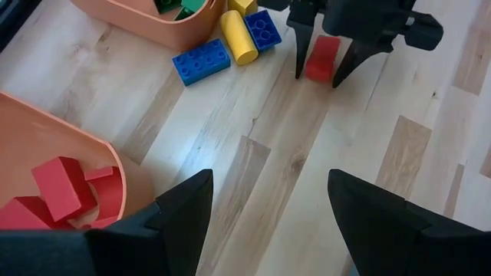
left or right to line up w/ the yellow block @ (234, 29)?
left
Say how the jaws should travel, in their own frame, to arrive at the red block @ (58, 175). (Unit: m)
0.206 m left; 0.065 m down; 0.129 m forward
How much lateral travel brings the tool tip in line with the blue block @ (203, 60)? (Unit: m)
0.064 m left
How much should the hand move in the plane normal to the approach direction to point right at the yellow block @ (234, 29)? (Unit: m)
0.027 m left; 0.079 m up
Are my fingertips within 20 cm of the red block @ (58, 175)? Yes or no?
no
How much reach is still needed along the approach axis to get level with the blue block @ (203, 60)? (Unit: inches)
8.6 in
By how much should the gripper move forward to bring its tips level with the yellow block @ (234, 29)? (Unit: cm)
23.3 cm
